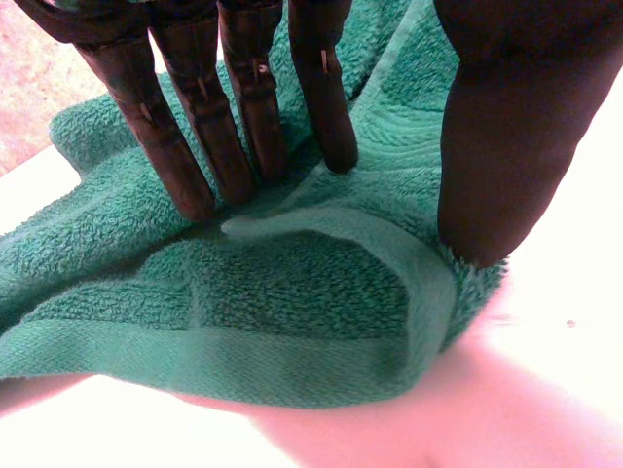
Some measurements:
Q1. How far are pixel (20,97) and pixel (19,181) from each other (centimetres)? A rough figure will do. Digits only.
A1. 15

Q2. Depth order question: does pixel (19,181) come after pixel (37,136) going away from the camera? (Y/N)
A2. N.

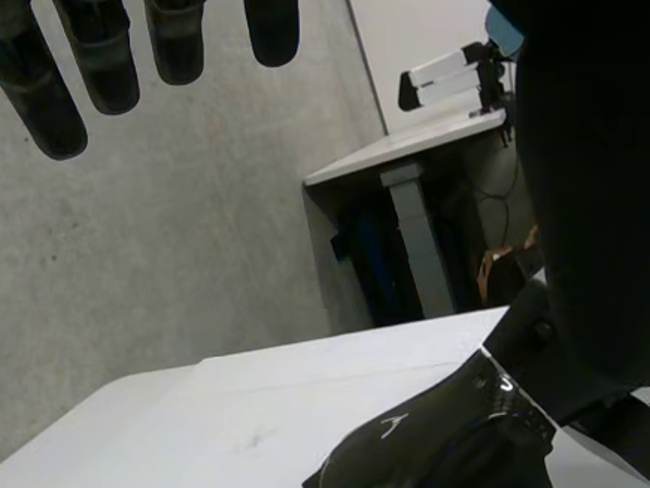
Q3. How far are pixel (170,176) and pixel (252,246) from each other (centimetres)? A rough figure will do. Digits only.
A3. 31

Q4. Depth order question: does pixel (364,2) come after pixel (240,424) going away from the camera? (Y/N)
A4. Y.

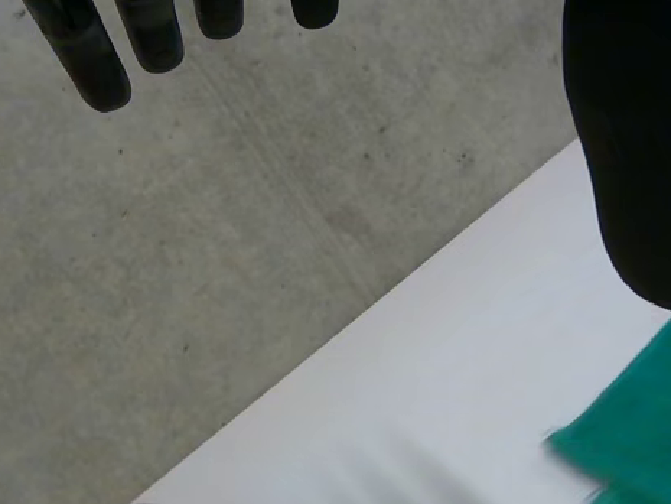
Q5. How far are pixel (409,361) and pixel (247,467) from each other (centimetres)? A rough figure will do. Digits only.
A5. 18

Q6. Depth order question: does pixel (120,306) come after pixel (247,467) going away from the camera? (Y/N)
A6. Y.

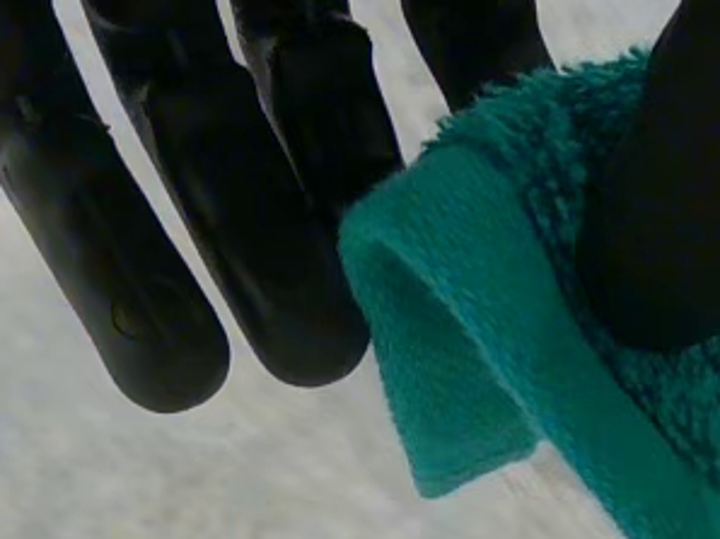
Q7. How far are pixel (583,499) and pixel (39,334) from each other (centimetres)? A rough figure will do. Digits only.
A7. 38

